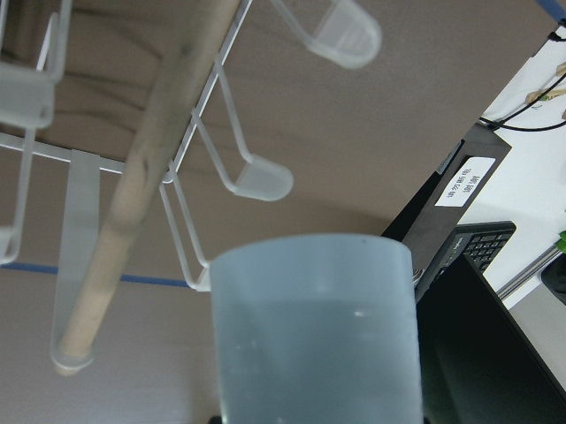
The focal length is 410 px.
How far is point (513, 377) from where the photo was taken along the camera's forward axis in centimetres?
43.2

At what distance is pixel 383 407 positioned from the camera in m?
0.106

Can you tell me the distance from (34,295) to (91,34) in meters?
0.265

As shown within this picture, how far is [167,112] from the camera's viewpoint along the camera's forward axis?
0.409ft

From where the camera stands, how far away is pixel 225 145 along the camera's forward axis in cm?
34.3

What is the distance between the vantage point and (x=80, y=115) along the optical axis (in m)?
0.290

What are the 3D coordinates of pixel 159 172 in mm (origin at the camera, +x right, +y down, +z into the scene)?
(-42, -13, 137)

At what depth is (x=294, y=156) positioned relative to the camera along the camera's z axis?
1.224 ft

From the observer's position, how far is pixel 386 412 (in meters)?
0.106

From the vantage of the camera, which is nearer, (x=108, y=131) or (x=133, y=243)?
(x=133, y=243)

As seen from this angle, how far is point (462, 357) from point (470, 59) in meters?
0.343

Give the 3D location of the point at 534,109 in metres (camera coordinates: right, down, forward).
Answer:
(0.348, -0.142, 0.567)

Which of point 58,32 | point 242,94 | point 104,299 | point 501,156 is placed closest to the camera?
point 104,299

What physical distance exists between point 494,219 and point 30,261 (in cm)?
70.5

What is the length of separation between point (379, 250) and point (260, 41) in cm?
22.3

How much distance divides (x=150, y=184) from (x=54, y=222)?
0.838 ft

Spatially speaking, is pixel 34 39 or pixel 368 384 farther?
pixel 34 39

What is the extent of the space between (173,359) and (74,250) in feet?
1.159

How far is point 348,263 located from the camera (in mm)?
114

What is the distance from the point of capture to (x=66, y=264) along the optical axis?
22.8 cm

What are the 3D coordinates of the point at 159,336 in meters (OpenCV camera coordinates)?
(-0.152, 0.154, 0.499)

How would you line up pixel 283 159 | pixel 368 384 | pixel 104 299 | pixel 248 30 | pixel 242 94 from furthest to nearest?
pixel 283 159
pixel 242 94
pixel 248 30
pixel 104 299
pixel 368 384

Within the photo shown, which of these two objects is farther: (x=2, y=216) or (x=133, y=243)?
(x=2, y=216)
